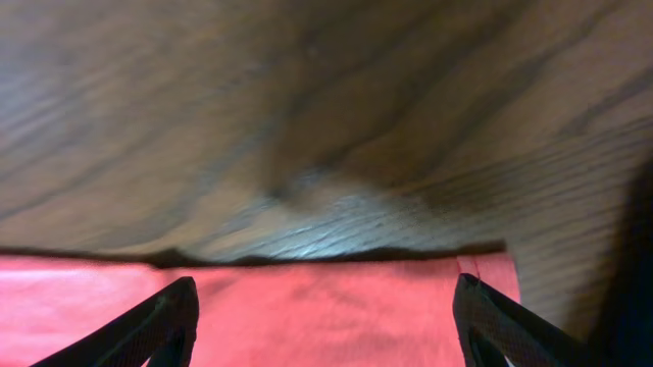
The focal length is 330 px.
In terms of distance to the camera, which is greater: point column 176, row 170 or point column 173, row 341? Point column 176, row 170.
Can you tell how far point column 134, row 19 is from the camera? 0.133 m.
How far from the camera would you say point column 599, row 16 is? 0.104 m.
